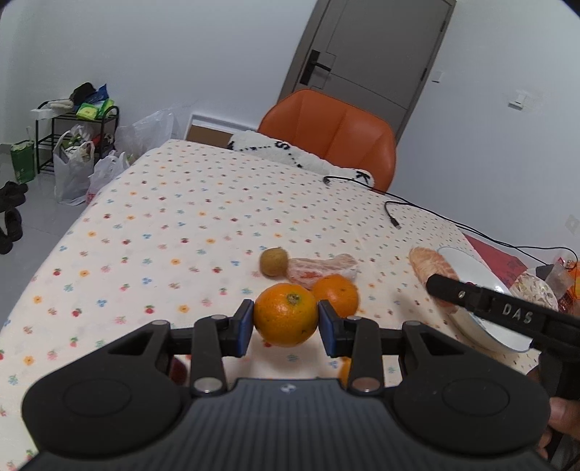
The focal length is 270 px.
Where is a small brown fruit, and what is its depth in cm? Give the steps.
Position in the image: (272, 259)
Edges: (259, 261), (288, 261)
Span in the image = 288 − 259 = 29 px
Actual span ≈ 2.5 cm
Distance from the camera = focal length × actual span ÷ span in the image = 270 × 2.5 ÷ 29 = 23.3 cm
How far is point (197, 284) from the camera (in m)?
0.204
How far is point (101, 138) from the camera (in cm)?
123.1
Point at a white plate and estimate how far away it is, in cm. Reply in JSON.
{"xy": [464, 263], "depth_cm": 36.1}
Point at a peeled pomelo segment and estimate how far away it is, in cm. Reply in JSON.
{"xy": [303, 272], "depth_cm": 23.8}
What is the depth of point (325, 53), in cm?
131.2
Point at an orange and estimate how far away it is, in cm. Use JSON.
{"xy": [285, 311], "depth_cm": 13.4}
